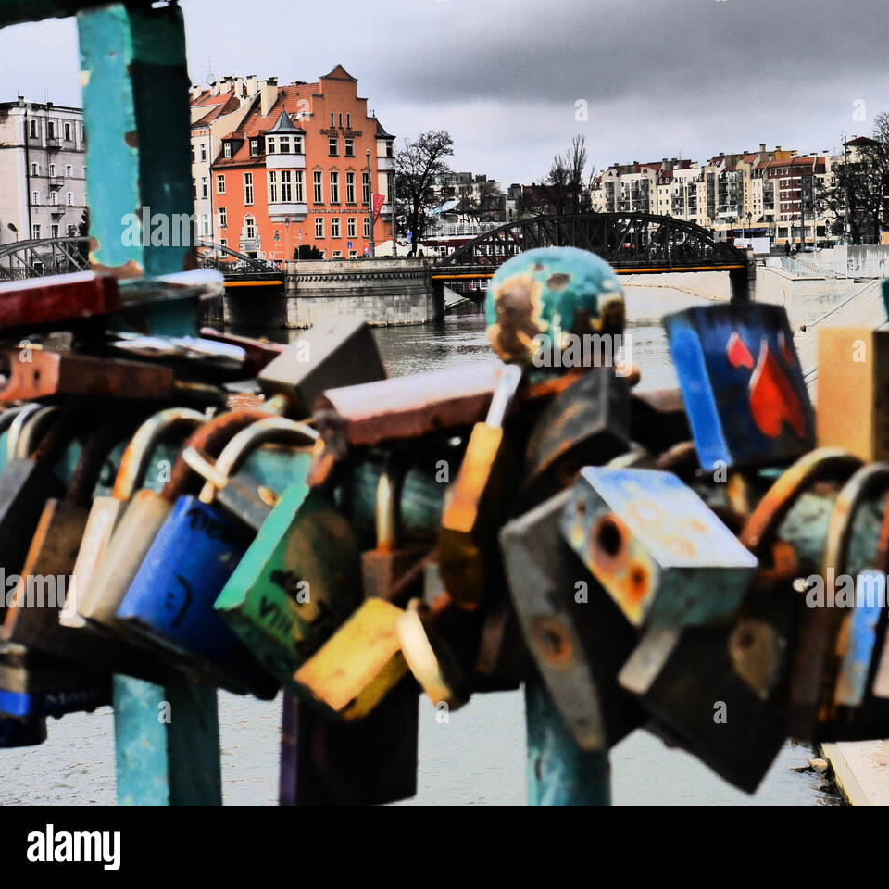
> Let me check the distance from the spot at x=297, y=749 to the blue padlock at x=205, y=567.
My estimate is 0.053 meters.
> Straight-line distance, the spot at x=264, y=609 to the spot at x=354, y=468?
Somewhere around 0.043 meters.
> distance from camera to the spot at x=354, y=468?
Maybe 0.540 meters.
> Compute the depth of the blue padlock at x=205, y=567 in camera coordinates.
Around 0.543 meters.
